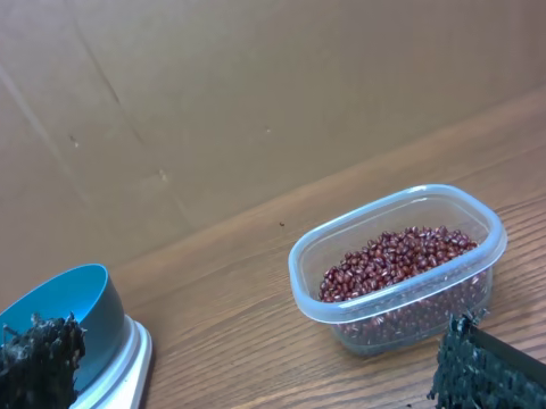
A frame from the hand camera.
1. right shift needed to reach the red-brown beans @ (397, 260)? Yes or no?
yes
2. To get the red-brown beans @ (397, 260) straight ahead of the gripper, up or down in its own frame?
The gripper should go down.
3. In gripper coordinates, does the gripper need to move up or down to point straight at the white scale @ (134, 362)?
Move the gripper down.
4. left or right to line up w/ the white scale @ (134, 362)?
It's left for the white scale @ (134, 362).
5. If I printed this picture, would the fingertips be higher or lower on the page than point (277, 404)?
The fingertips are higher in the picture.
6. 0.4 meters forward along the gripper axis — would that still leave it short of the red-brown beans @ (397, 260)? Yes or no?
no
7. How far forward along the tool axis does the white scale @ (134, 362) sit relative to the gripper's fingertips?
7.8 inches ahead.
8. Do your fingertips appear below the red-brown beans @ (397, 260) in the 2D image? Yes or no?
Yes.
